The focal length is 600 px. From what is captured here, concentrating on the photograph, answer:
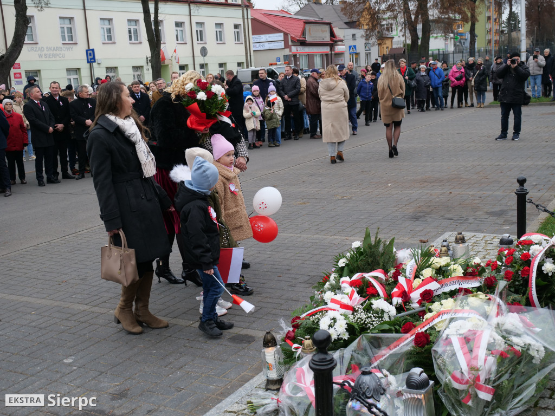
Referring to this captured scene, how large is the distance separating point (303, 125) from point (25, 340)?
15.4 m

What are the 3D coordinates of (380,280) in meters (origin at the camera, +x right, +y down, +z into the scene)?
(0.73, 0.51, 4.22)

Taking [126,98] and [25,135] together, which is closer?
[126,98]

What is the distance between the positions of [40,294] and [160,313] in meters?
1.51

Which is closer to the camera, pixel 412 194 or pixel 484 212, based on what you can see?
pixel 484 212

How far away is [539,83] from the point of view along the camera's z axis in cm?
2547

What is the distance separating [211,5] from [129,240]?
4533cm

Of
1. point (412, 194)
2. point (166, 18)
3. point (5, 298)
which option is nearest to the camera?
point (5, 298)

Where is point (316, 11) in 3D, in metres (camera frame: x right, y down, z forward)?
(4.85, -24.30, 73.50)

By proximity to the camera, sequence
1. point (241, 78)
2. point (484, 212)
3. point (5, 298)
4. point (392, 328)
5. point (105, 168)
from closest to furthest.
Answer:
point (392, 328), point (105, 168), point (5, 298), point (484, 212), point (241, 78)

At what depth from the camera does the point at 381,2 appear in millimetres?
46781

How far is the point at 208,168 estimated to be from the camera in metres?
4.67

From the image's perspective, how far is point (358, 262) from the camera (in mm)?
4551

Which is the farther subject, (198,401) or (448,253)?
(448,253)

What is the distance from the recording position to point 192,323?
199 inches

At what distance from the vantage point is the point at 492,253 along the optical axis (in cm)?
589

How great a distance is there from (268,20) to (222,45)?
13.3 metres

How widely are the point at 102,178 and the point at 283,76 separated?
15148 millimetres

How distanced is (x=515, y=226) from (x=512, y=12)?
68.8 m

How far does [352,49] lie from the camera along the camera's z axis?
112ft

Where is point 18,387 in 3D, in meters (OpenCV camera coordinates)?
(-1.76, 1.22, 4.05)

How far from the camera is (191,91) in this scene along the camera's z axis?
18.4ft

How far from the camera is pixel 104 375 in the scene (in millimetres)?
4172
